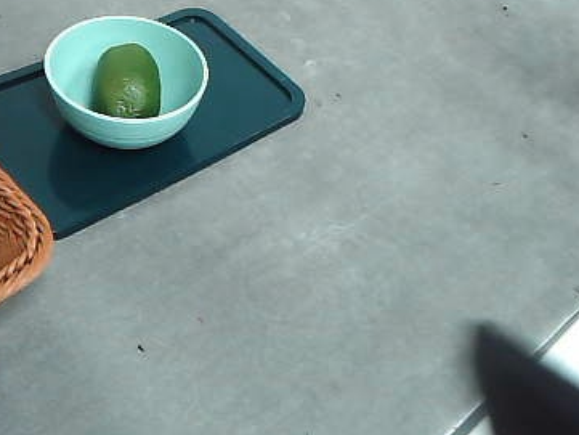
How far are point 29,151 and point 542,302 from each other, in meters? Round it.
0.39 m
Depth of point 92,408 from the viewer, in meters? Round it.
0.42 m
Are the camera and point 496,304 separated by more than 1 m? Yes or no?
no
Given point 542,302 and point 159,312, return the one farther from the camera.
point 542,302
